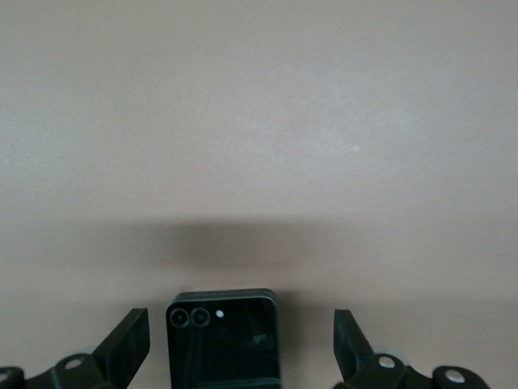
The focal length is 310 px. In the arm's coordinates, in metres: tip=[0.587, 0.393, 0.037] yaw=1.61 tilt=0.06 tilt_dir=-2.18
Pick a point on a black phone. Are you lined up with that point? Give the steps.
Black phone: pixel (222, 331)
Spot straight below the gripper: (245, 301)
Error right in the image: about -0.015 m
Error up in the image: about -0.018 m
Image right, in the arm's axes = (cos(yaw), sin(yaw)) = (cos(1.61), sin(1.61)) = (-0.039, 0.999)
Image up, in the arm's axes = (-sin(yaw), cos(yaw)) = (-0.999, -0.039)
Move = error right * image right + error up * image up = -0.015 * (-0.039, 0.999) + (-0.018) * (-0.999, -0.039) = (0.019, -0.014) m
Target = tip + move = (0.587, 0.393) + (0.019, -0.014) = (0.606, 0.379) m
Length of the move = sqrt(0.019^2 + (-0.014)^2) = 0.024 m
Lined up (within 0.02 m)? 0.024 >= 0.02, so no
